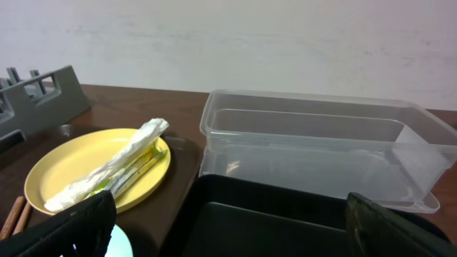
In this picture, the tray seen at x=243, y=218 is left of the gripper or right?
Pretty sure it's right.
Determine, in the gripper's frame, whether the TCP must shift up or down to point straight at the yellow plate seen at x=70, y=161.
It's down in the gripper's frame.
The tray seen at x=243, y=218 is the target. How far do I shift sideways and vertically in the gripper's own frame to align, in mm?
Move 21 millimeters to the right and 150 millimeters down.
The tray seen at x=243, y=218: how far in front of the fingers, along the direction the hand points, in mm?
It's 142 millimeters.
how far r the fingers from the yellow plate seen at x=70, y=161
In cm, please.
About 35.7 centimeters straight-line.
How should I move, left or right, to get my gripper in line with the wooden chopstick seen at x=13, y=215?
Confirmed: left.
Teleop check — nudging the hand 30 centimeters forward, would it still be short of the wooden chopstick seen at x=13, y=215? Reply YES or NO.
NO
